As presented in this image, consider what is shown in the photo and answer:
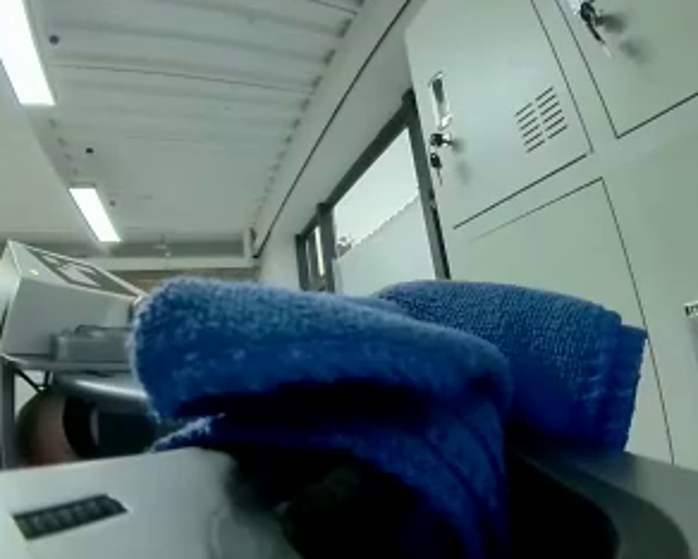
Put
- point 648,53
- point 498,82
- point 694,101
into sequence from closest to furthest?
point 694,101 < point 648,53 < point 498,82

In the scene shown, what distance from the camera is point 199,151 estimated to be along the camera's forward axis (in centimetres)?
265.6

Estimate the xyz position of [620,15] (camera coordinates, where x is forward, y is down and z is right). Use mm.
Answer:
(241, -277, 264)

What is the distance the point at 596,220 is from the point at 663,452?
256 millimetres

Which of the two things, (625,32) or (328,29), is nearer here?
(625,32)

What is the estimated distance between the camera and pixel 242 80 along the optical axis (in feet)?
6.622

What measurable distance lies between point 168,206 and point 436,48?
3.363 meters

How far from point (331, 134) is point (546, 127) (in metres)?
2.121

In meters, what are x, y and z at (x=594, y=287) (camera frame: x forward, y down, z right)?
(0.323, 0.015, 0.255)

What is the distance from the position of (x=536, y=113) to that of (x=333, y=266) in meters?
2.931

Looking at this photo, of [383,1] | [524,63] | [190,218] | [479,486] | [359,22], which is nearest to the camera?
[479,486]

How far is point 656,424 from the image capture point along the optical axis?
10.37 inches

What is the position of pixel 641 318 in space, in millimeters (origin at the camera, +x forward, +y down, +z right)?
(275, 48, 277)

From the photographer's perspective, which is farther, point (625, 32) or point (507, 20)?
point (507, 20)

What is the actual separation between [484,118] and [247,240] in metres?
4.166

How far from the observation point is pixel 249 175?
3.100 meters

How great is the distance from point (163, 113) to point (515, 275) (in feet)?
8.089

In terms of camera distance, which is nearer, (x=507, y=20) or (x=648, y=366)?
(x=648, y=366)

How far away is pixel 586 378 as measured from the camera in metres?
0.083

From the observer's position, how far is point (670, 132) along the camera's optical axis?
0.223 metres

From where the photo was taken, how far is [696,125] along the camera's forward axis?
0.650ft

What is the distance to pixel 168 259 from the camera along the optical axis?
392.3 centimetres

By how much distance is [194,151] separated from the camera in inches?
103.71
